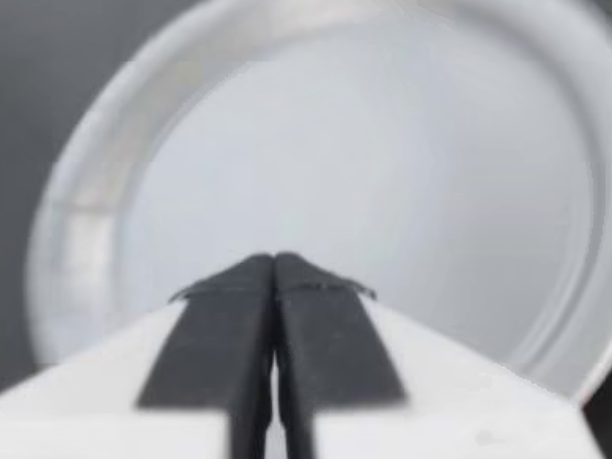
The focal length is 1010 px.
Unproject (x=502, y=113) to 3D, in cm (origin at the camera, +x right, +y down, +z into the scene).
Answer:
(7.7, -4.5, 39.6)

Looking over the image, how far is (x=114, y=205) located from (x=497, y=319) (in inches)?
7.21

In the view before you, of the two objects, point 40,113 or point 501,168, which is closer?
point 501,168

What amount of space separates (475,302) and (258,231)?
0.099 m

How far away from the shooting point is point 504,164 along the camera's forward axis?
0.386 meters

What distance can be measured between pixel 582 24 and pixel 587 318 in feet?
0.402

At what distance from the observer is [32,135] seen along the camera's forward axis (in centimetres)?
49.3

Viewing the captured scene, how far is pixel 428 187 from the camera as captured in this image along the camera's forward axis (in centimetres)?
39.3

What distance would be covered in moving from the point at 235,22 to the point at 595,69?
166 millimetres

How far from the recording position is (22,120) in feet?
1.641

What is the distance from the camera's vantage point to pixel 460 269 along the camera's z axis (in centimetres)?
37.2

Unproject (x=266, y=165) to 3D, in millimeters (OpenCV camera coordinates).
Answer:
(-17, -27, 427)

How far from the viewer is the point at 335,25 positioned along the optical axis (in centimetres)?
44.7

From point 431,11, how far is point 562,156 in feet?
0.306

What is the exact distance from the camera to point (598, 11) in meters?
0.405

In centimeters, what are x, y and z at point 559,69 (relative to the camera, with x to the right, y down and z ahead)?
(9.8, -6.2, 39.2)

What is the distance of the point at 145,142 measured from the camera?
0.456 meters

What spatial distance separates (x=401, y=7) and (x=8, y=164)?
0.676 feet

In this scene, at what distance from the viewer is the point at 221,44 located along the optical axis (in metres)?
0.460
